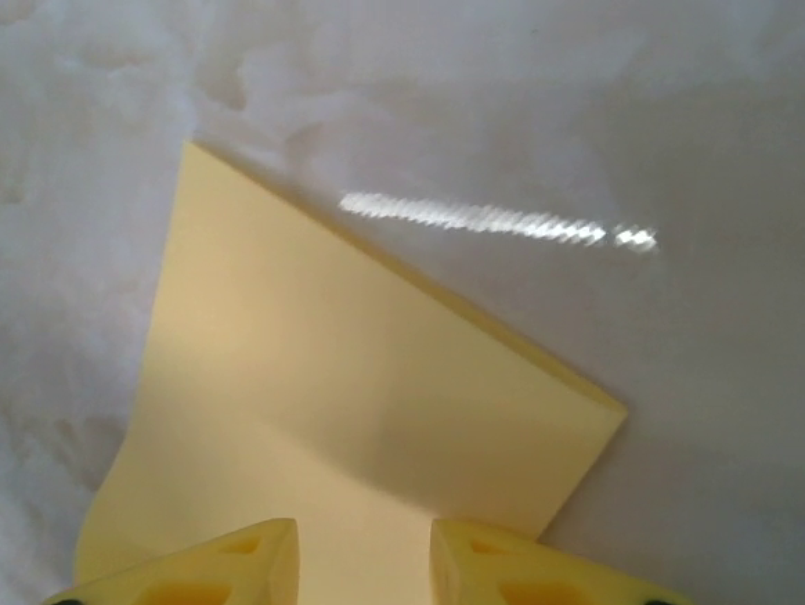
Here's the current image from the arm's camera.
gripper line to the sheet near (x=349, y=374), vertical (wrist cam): Up by 2.2 cm.
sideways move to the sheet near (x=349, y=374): Left by 0.3 cm.
